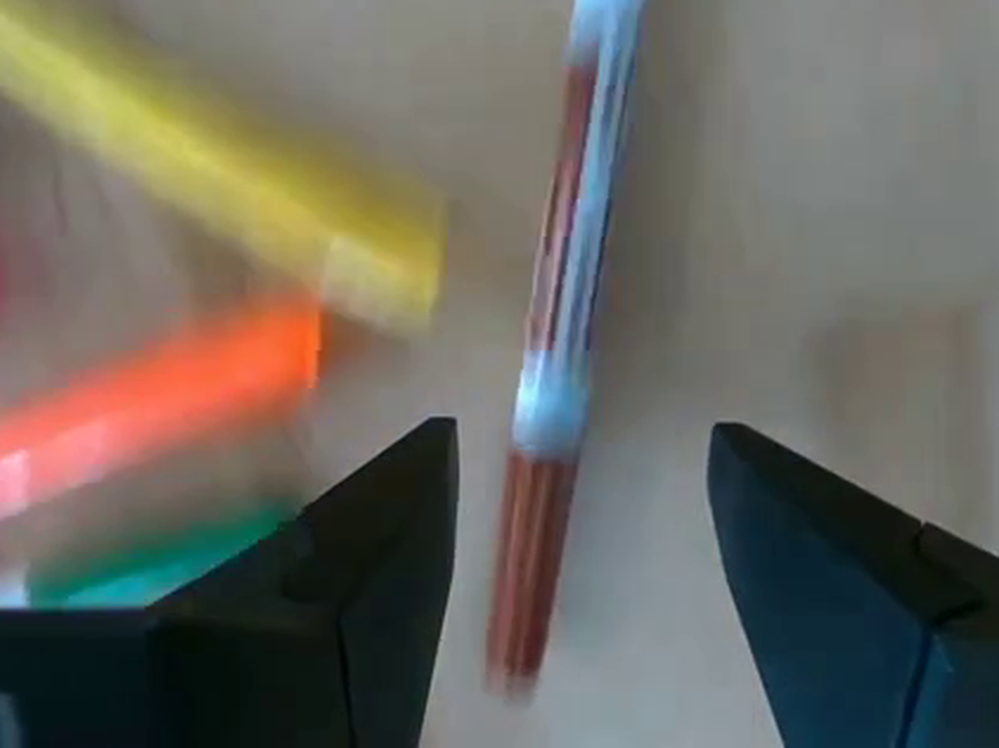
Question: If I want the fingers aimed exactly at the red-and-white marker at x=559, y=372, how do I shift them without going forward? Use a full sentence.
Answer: Centering the claw on the red-and-white marker means moving it 0.5 centimeters to the left and 0.8 centimeters up.

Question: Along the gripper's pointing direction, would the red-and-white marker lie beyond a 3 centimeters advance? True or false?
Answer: False.

